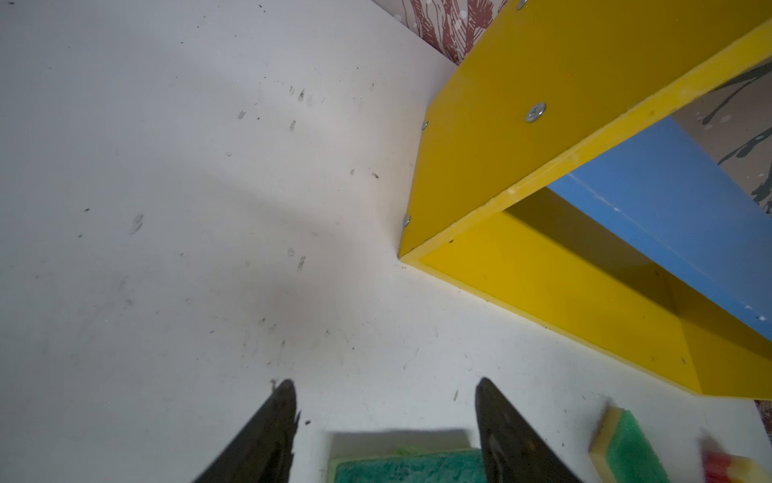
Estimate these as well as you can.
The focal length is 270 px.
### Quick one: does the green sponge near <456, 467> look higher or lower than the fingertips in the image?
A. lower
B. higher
A

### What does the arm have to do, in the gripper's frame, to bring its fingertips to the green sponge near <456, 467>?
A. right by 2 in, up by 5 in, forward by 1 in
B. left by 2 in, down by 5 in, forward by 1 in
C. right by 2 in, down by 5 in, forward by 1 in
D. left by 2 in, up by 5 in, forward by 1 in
C

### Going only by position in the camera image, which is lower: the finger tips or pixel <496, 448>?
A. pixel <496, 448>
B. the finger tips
A

